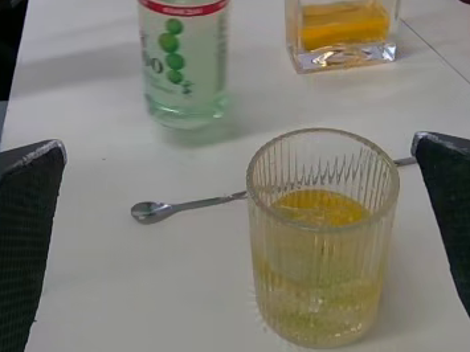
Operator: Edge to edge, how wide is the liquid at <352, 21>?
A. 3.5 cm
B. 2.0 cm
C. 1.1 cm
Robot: A
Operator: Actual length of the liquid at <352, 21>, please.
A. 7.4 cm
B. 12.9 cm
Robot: A
